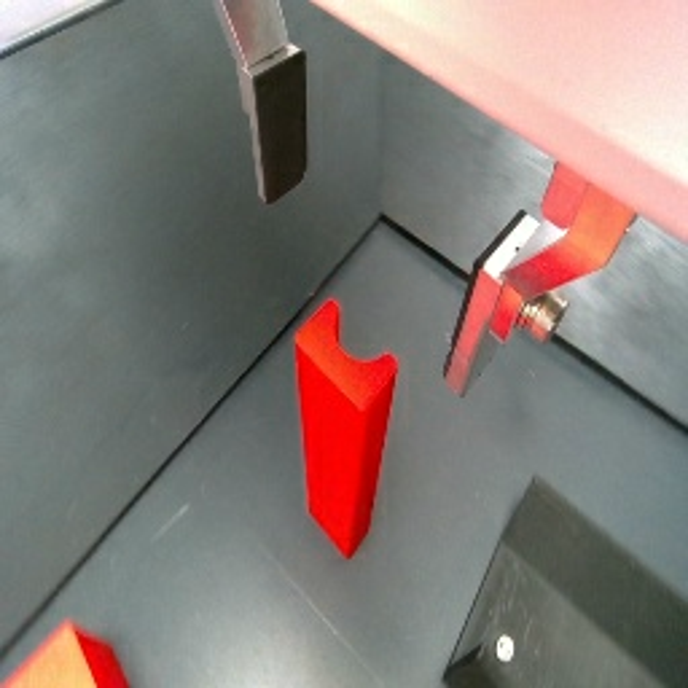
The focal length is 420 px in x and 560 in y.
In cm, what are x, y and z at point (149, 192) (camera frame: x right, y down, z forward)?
(-13.0, -8.1, 29.0)

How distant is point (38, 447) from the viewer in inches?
10.03

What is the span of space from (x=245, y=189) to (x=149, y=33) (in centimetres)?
10.1

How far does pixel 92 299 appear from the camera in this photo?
271mm

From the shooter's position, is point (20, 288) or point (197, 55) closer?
point (20, 288)

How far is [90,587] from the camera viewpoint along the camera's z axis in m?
0.267

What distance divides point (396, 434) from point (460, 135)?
215 mm

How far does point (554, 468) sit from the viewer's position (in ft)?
1.015

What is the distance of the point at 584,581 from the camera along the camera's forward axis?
0.256 m

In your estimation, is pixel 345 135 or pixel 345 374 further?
pixel 345 135

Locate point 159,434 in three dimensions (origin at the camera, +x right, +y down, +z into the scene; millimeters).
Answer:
(-124, 46, 296)

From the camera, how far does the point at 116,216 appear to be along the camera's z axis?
0.914 feet

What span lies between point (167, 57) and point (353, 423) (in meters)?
0.252

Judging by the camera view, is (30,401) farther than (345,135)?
No

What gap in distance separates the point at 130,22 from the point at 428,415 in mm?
298

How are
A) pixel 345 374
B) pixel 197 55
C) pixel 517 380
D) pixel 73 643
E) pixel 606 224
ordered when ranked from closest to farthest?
pixel 606 224 → pixel 345 374 → pixel 73 643 → pixel 197 55 → pixel 517 380

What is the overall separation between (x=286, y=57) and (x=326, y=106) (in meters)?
0.275

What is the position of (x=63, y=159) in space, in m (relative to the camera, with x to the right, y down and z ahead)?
(-0.171, -0.088, 0.261)

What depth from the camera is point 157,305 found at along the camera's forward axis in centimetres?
29.5

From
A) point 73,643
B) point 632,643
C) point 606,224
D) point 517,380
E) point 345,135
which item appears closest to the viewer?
point 606,224

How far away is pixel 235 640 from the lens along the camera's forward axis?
0.256 m

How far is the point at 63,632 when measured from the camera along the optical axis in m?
0.212

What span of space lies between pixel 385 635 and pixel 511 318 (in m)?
0.202
